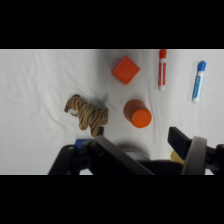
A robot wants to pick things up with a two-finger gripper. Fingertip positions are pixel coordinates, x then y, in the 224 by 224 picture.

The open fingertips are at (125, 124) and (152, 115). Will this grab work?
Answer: Yes

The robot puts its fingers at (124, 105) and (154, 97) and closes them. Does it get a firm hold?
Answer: No

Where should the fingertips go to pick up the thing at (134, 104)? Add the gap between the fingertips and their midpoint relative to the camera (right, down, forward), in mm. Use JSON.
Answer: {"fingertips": [[126, 123], [147, 104]], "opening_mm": 83, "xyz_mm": [72, 2, 358]}

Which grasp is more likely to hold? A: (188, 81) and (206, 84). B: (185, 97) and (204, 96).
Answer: A

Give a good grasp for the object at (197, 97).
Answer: [[191, 82], [203, 82]]

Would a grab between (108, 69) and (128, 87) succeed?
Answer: Yes

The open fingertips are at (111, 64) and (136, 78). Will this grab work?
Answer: Yes

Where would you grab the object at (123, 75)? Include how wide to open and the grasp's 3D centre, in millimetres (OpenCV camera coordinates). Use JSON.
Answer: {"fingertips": [[114, 62], [134, 80]], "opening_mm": 78, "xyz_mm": [35, -125, 356]}

